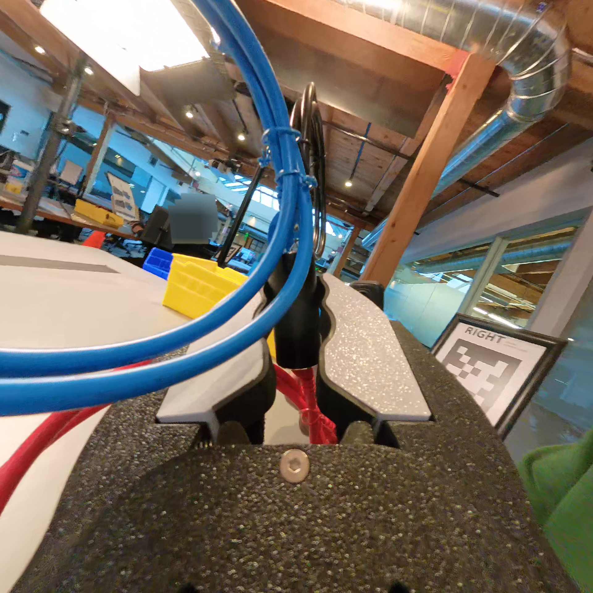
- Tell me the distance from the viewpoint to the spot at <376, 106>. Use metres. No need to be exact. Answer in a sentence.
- The range from the camera to the spot at <376, 106> is 2.0 meters.
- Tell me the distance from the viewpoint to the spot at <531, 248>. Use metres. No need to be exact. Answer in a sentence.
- The range from the camera to the spot at <531, 248> is 3.2 meters.
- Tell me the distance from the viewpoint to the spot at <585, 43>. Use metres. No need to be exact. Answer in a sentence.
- The range from the camera to the spot at <585, 43> is 1.6 meters.
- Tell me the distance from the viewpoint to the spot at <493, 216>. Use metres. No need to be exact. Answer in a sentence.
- The range from the camera to the spot at <493, 216> is 3.0 meters.
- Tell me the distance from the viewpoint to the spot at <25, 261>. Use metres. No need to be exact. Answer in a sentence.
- The range from the camera to the spot at <25, 261> is 0.4 meters.
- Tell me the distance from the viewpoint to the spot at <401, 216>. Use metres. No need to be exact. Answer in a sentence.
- The range from the camera to the spot at <401, 216> is 1.7 meters.
